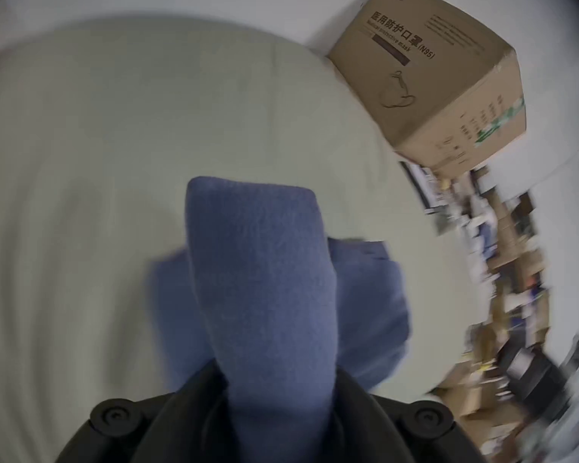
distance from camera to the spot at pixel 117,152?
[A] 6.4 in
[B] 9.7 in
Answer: [A] 6.4 in
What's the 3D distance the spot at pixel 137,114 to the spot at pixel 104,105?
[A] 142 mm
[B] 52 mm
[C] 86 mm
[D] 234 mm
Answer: [B] 52 mm
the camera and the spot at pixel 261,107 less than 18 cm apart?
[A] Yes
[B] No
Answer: [B] No
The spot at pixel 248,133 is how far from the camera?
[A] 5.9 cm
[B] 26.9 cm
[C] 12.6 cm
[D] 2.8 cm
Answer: [B] 26.9 cm
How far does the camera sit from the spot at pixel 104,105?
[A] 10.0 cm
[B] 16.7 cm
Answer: [B] 16.7 cm
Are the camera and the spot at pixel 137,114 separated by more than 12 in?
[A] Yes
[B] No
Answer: [B] No
